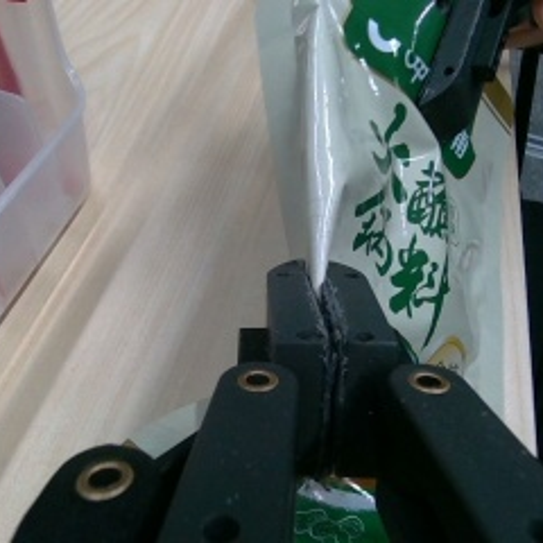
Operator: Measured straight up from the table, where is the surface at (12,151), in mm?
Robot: 40 mm.
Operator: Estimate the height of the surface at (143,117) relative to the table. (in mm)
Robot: 0 mm.
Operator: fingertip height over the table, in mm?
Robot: 77 mm.
